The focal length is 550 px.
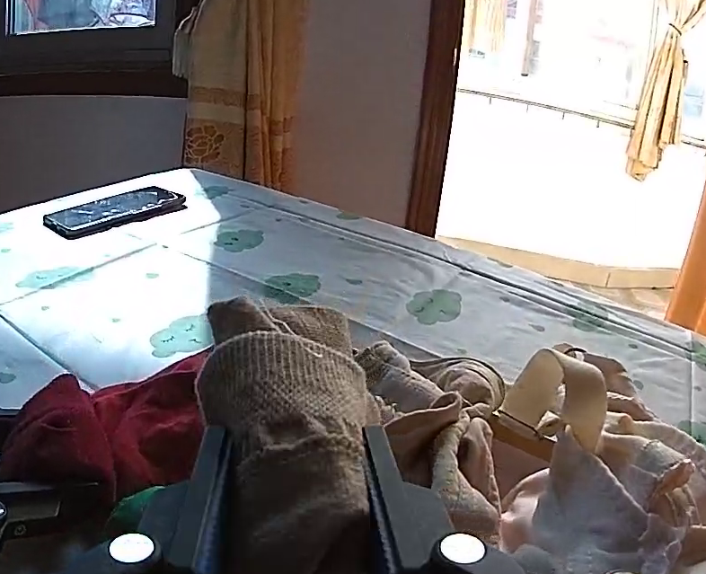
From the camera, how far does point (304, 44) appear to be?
1.09 meters

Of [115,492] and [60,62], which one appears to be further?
[60,62]

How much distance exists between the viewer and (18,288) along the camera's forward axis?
379 mm

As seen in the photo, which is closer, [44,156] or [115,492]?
[115,492]

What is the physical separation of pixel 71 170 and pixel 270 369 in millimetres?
1345

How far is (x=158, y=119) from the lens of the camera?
1.15 metres

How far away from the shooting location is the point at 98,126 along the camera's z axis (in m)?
1.18

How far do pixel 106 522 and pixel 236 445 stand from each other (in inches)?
4.67

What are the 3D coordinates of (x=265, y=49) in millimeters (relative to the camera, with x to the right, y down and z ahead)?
(-164, -473, 1023)

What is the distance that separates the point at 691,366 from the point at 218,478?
0.43 metres

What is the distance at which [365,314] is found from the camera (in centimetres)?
41.1

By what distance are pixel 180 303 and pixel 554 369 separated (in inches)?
11.85

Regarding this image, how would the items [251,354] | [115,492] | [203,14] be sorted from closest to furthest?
[251,354] → [115,492] → [203,14]

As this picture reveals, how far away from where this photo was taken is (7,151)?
4.048 ft

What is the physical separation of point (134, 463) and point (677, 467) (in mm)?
184

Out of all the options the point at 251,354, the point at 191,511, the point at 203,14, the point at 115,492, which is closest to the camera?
the point at 191,511

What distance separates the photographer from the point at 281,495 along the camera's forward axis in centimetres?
9.2

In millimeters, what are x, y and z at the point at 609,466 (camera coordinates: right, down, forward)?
(72, 48, 136)

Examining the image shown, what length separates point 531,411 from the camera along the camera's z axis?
6.45 inches

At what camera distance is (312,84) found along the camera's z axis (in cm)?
111.4

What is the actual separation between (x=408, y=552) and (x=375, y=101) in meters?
1.13

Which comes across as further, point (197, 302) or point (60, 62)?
point (60, 62)

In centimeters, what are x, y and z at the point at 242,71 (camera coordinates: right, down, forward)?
(-21.3, -43.3, 103.5)
